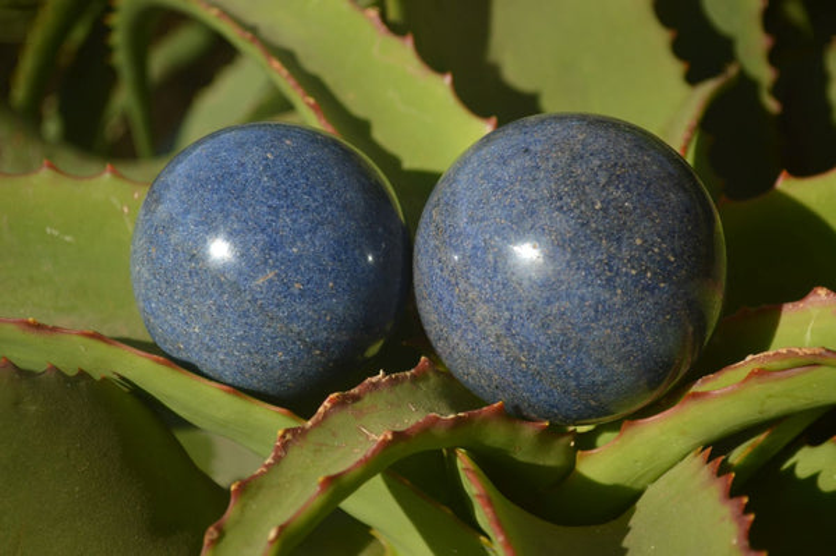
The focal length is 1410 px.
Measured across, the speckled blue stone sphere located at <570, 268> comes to 6.5 centimetres.
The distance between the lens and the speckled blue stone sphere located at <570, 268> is 29.1 centimetres.
